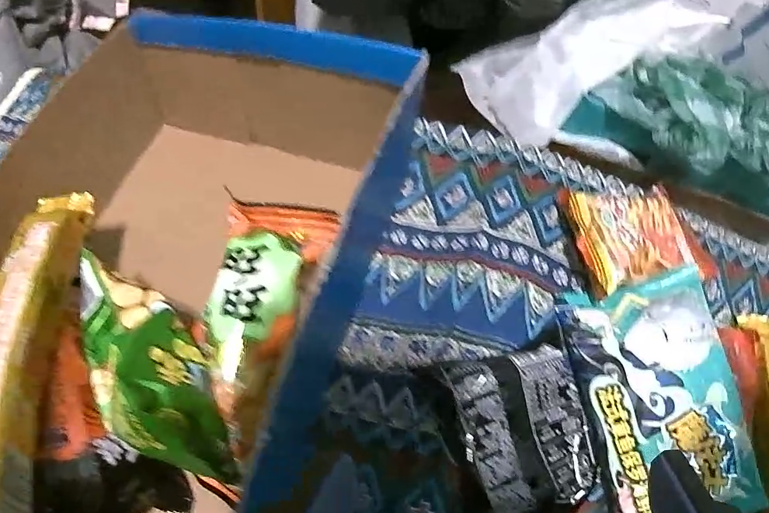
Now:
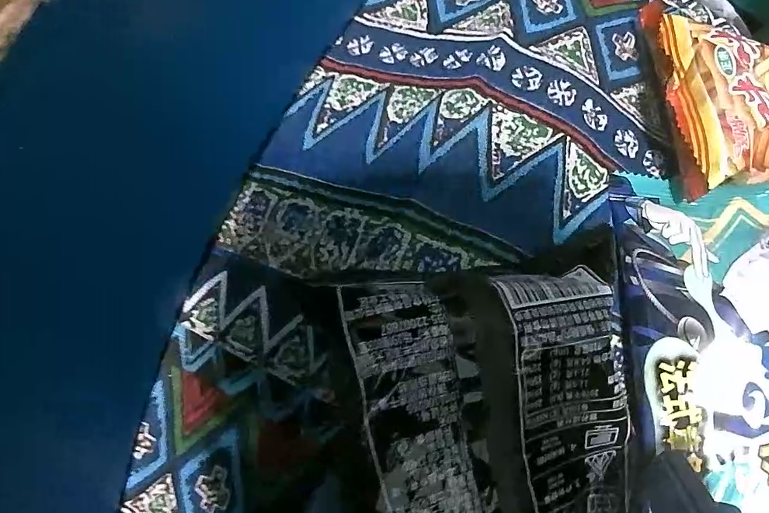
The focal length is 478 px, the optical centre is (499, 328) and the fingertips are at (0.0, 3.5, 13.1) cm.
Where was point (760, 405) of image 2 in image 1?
[661, 402]
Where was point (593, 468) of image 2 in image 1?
[571, 443]
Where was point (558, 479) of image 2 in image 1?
[554, 449]
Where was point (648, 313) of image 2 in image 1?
[586, 366]
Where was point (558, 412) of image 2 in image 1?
[547, 412]
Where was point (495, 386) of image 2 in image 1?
[516, 402]
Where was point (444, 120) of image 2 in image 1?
[461, 281]
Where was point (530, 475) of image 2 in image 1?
[539, 445]
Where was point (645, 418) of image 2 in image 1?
[595, 421]
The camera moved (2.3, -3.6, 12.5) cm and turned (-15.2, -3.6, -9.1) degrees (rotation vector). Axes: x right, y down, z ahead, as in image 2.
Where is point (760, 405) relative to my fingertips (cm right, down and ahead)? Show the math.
In image 1: (661, 402)
Lens distortion: large, but it has little effect on this depth
Corrected for the turn = (661, 402) rotated by (15.2, 3.6, 9.1) degrees = (689, 303)
Parallax in y = 303 − 405 = -102 px
Pixels from centre = 303 − 328 = -25 px
Depth = (focal length × move down − pixels from centre × move ahead) ÷ parallax = (478 × (-3.6) − (-25) × 12.5) ÷ (-102) = (-1720.8 − (-312.5)) ÷ (-102) = -1408.3 ÷ (-102) = 13.8 cm
Right of the camera ≈ 8.5 cm
Down from the camera ≈ 2.5 cm
From the fingertips = (right, down, depth) − fingertips = (8.5, 2.5, 13.8) − (0.0, 3.5, 13.1) = (8.5, -1.0, 0.7) cm
Between the fingers? no
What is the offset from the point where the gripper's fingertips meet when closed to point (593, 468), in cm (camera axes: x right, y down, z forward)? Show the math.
In image 1: (571, 443)
Lens distortion: small
Corrected for the turn = (571, 443) rotated by (15.2, 3.6, 9.1) degrees = (591, 327)
Parallax in y = 327 − 468 = -141 px
Pixels from centre = 327 − 328 = -1 px
Depth = (focal length × move down − pixels from centre × move ahead) ÷ parallax = (478 × (-3.6) − (-1) × 12.5) ÷ (-141) = (-1720.8 − (-12.5)) ÷ (-141) = -1708.3 ÷ (-141) = 12.1 cm
Right of the camera ≈ 2.5 cm
Down from the camera ≈ 3.7 cm
From the fingertips = (right, down, depth) − fingertips = (2.5, 3.7, 12.1) − (0.0, 3.5, 13.1) = (2.5, 0.2, -1.0) cm
Between the fingers? maybe
